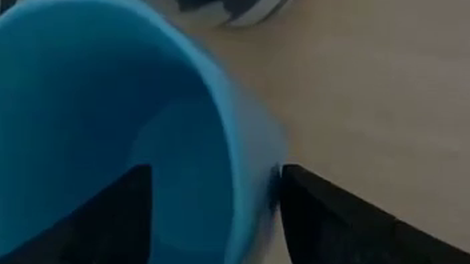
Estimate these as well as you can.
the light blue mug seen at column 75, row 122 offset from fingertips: left by 1.7 inches; up by 0.3 inches; forward by 1.0 inches
